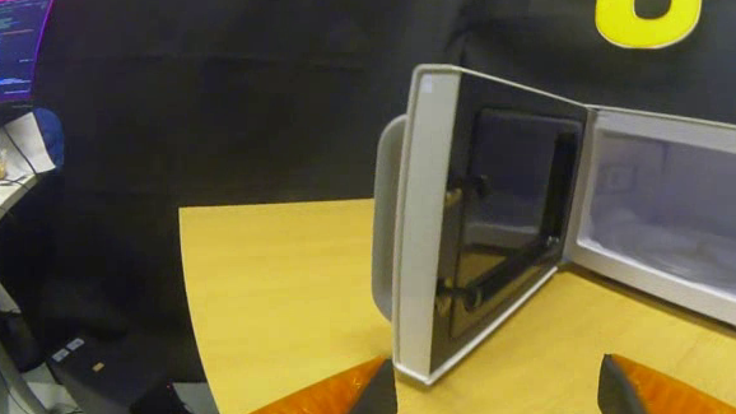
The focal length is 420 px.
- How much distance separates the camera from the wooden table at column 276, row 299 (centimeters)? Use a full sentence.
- In this image, the depth of the wooden table at column 276, row 299 is roughly 38.9cm.
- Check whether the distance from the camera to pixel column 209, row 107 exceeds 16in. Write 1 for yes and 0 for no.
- 1
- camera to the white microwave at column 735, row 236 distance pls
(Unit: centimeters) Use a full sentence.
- The depth of the white microwave at column 735, row 236 is 30.2cm.
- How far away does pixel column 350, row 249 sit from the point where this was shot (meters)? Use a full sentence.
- Seen from the camera, pixel column 350, row 249 lies at a depth of 0.526m.
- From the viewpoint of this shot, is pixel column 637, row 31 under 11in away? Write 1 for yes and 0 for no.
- 0
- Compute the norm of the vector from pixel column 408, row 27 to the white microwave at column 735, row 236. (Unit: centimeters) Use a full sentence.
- The Euclidean distance from pixel column 408, row 27 to the white microwave at column 735, row 236 measures 100.6cm.
